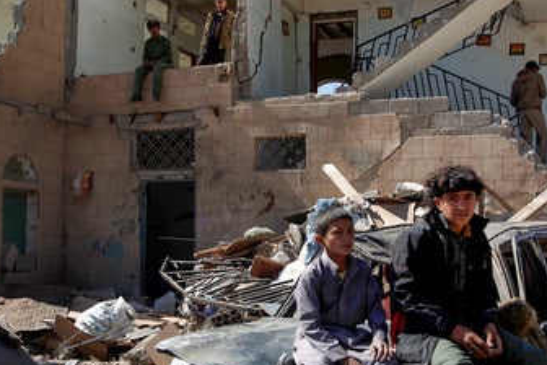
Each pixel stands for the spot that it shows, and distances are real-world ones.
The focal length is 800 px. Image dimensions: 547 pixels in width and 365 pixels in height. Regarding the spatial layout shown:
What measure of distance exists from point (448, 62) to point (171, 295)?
7.67m

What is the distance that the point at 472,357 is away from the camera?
3.73 metres

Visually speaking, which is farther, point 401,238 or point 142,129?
point 142,129

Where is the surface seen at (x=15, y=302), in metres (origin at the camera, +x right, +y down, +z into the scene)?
(-3.42, 1.59, 10.67)

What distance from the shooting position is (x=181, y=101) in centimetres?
1376

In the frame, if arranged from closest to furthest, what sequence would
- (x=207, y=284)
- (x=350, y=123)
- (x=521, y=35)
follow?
1. (x=207, y=284)
2. (x=350, y=123)
3. (x=521, y=35)

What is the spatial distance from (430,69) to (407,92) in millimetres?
698

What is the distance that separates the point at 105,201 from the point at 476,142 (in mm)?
6644

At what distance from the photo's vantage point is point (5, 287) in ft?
43.4

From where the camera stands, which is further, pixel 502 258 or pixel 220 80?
pixel 220 80

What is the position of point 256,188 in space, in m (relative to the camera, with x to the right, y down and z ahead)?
(-0.27, 0.09, 13.07)

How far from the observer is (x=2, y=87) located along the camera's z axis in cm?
1307

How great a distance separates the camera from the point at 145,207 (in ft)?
46.6

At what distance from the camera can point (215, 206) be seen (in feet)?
43.9

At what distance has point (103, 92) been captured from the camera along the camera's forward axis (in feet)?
47.2

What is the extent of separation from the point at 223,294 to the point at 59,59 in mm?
7854

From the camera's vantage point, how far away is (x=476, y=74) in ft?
52.9

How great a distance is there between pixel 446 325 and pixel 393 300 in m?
0.32

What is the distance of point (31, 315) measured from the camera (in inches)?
404

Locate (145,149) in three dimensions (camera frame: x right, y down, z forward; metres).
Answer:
(-2.25, -0.59, 14.13)

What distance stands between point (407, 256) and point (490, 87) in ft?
41.8

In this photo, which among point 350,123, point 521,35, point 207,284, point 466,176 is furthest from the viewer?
point 521,35

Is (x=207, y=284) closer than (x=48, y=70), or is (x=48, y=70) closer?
(x=207, y=284)
